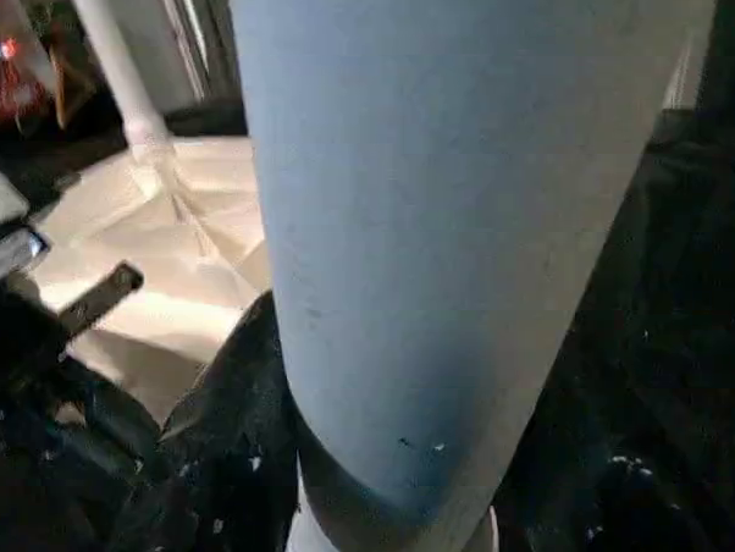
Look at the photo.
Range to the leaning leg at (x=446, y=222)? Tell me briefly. 4.7 centimeters, roughly.
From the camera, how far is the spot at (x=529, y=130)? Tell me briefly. 4.2 centimeters from the camera.
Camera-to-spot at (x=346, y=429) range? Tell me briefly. 6.8 centimeters from the camera.
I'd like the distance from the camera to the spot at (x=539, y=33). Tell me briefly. Somewhere near 3.8 centimeters.
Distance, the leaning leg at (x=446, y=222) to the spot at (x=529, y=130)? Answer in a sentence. The distance is about 1.1 centimeters.
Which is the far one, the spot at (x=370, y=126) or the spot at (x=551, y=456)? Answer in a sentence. The spot at (x=551, y=456) lies farther out.
